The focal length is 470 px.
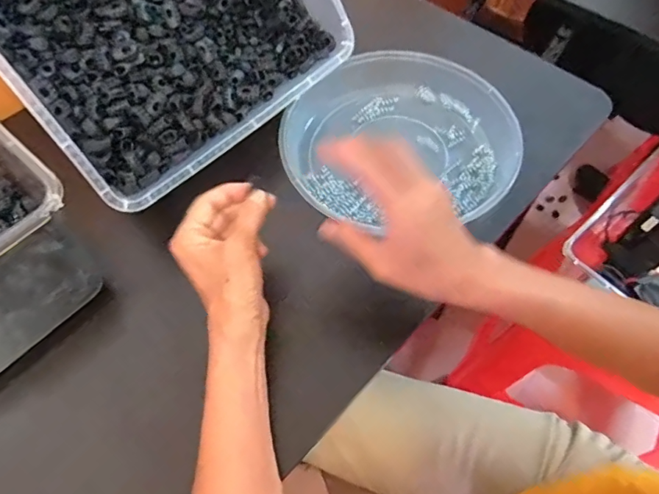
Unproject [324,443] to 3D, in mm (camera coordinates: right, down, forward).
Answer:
(-5, 211, 502)

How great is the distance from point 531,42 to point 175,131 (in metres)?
0.704

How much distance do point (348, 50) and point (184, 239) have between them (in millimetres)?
276

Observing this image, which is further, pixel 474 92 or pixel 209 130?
pixel 474 92

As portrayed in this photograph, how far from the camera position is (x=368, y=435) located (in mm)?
491

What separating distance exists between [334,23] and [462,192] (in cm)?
22.0

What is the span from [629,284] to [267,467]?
63.0 cm

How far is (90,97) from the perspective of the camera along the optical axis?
0.410 meters

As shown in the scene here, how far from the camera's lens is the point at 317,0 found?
48.0 centimetres

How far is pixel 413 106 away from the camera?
0.535m

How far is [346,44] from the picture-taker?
49.3cm

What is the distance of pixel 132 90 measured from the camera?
16.47 inches

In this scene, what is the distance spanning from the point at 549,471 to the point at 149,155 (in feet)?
1.614

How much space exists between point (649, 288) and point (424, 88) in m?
0.467

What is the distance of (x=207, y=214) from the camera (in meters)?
0.371

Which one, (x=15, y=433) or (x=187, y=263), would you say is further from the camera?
(x=15, y=433)

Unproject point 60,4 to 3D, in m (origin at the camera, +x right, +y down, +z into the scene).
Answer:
(-0.243, -0.220, 0.423)

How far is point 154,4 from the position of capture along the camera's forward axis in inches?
18.08

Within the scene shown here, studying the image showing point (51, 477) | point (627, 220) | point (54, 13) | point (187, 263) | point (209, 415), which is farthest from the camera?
point (627, 220)

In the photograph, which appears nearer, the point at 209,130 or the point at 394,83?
the point at 209,130

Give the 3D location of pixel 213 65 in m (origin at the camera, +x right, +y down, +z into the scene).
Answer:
(-0.115, -0.180, 0.463)

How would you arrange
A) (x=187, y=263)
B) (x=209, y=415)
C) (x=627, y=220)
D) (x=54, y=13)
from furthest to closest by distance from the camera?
(x=627, y=220) → (x=54, y=13) → (x=187, y=263) → (x=209, y=415)

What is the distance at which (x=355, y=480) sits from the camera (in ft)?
1.622
